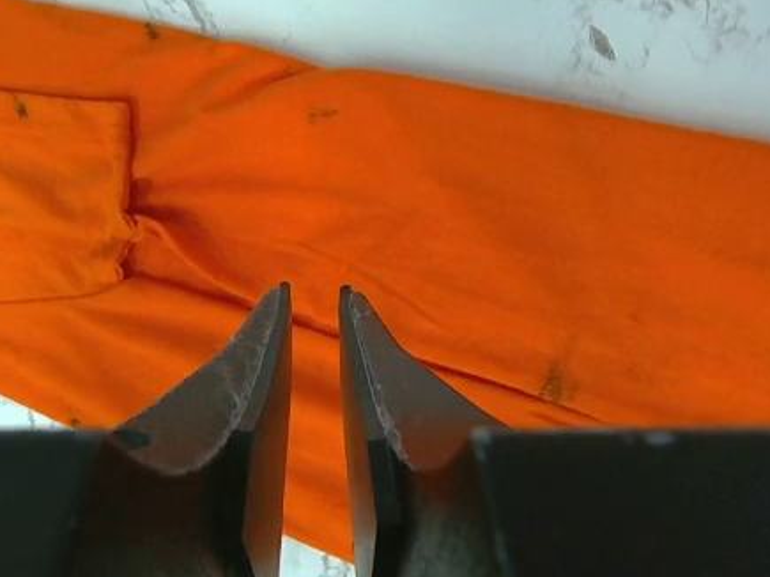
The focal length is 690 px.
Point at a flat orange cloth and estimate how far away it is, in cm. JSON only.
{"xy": [468, 192], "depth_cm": 26.6}
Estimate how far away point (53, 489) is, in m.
0.03
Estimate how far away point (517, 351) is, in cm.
26.2
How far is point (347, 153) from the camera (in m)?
0.28
